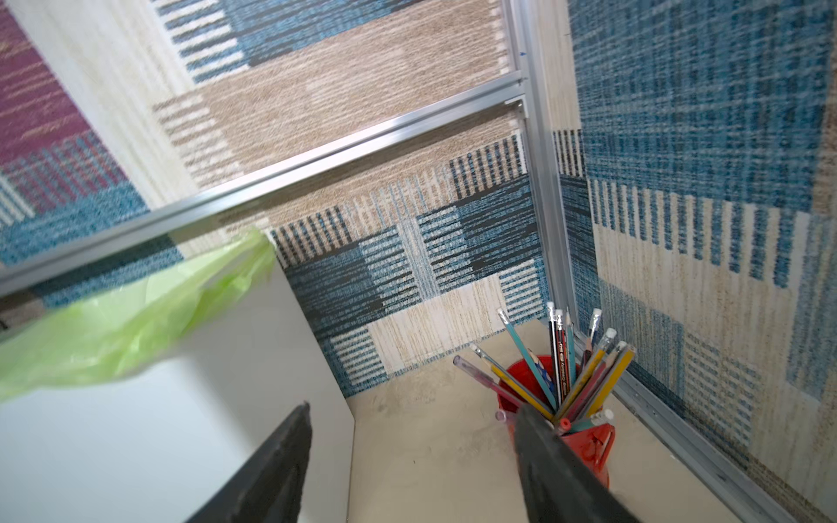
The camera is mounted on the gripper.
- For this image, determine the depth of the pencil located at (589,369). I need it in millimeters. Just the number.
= 244
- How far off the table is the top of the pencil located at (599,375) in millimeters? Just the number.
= 157
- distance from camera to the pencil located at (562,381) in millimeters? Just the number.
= 275
